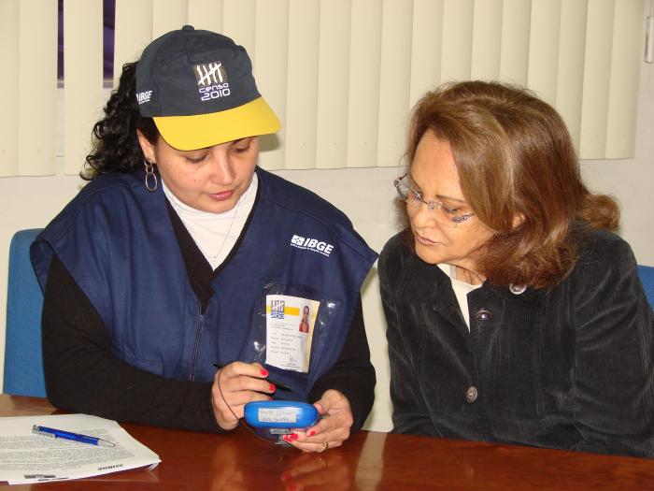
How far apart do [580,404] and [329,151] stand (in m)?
1.31

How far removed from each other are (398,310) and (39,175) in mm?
1279

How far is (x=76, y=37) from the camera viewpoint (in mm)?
2762

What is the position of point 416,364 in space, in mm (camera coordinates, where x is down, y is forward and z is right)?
(289, 2215, 217)

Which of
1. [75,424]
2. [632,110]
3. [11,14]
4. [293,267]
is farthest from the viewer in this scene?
[632,110]

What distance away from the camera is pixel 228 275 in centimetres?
215

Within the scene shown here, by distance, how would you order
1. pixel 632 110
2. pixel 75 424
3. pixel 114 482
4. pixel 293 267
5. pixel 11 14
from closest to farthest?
pixel 114 482
pixel 75 424
pixel 293 267
pixel 11 14
pixel 632 110

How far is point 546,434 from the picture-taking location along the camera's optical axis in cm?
208

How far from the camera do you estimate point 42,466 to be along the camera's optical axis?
1.59 metres

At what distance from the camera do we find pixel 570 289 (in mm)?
2062

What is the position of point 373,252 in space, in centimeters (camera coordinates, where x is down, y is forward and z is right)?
(2, 222, 11)

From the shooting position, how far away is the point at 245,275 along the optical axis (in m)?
2.17

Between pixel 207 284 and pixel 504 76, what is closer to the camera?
pixel 207 284

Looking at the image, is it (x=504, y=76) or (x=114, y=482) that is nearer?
(x=114, y=482)

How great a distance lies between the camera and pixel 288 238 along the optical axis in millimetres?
2236

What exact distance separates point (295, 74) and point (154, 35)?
46 cm

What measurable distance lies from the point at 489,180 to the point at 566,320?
1.25 ft

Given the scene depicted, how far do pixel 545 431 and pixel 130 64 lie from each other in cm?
132

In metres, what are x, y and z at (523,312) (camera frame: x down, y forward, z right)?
(0.16, 2.11, 0.46)

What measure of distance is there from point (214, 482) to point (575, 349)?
0.92m

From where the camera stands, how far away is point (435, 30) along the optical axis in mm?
3041

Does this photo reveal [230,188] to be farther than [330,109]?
No

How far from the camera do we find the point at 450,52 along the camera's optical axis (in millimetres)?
3066
